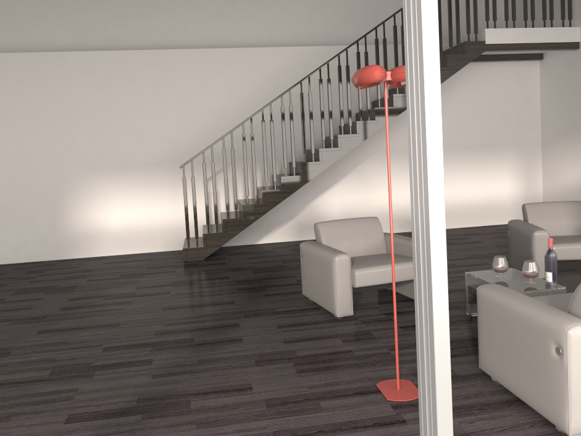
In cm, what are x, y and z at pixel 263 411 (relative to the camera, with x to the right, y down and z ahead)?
(-14, 103, 297)

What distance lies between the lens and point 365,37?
24.4 ft

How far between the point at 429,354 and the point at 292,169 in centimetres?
638

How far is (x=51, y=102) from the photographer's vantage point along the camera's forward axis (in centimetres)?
783

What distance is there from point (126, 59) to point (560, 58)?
663 cm

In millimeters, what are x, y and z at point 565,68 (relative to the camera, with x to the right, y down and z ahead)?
(4247, -2298, 8290)

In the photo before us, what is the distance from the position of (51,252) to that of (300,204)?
3.76 metres

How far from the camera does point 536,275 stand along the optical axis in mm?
3857

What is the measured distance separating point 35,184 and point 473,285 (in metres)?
6.33

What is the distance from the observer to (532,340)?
8.78ft

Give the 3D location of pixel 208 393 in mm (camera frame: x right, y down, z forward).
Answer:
(-473, 1014, 3238)

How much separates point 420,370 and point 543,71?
837 cm

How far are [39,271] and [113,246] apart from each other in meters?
1.17

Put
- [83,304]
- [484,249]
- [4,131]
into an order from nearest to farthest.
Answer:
[83,304], [484,249], [4,131]

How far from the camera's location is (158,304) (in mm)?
5276

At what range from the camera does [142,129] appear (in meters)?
8.07

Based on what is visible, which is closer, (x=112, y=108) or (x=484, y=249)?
(x=484, y=249)

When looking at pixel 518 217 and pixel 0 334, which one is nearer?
pixel 0 334

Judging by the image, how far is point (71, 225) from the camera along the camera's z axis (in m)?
8.06

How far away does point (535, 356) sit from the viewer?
2669 millimetres

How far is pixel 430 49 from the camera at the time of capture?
1703 mm

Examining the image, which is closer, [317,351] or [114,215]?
[317,351]

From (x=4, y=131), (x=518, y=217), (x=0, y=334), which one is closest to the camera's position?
(x=0, y=334)
